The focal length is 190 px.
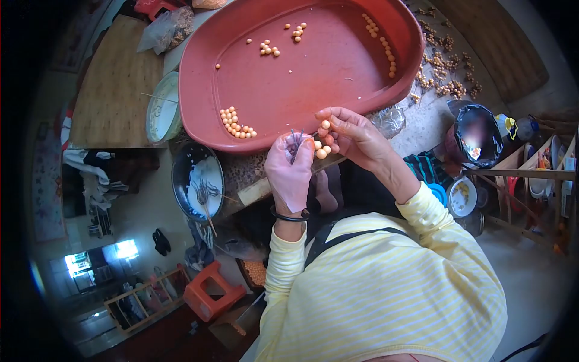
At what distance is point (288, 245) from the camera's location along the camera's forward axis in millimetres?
287

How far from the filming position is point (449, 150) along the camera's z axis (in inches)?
26.28

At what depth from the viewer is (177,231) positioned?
1.182 meters

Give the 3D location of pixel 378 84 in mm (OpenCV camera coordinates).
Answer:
(137, -187, 303)

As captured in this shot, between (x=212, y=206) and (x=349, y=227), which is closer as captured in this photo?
(x=349, y=227)

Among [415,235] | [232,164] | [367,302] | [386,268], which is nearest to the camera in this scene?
[367,302]

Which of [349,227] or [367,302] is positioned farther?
[349,227]

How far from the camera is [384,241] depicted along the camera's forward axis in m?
0.263

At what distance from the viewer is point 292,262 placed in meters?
0.311

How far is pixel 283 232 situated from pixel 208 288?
4.379 ft

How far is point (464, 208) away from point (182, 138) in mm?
1075

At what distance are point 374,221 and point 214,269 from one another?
1.074 m

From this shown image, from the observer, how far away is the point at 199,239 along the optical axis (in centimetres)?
91.5

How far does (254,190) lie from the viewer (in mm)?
399

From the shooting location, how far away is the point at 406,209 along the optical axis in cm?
30.9

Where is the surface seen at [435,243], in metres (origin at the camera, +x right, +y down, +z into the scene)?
(0.224, 0.110, 0.257)

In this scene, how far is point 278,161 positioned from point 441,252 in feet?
1.000

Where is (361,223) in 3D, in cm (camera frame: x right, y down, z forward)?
(10.7, 8.2, 35.0)

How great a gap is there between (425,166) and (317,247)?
512mm

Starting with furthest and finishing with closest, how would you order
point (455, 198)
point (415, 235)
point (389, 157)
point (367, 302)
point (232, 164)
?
point (455, 198), point (232, 164), point (415, 235), point (389, 157), point (367, 302)

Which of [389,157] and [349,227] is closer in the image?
[389,157]

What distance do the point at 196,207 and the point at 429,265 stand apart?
0.533 meters

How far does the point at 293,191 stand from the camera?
0.256 meters
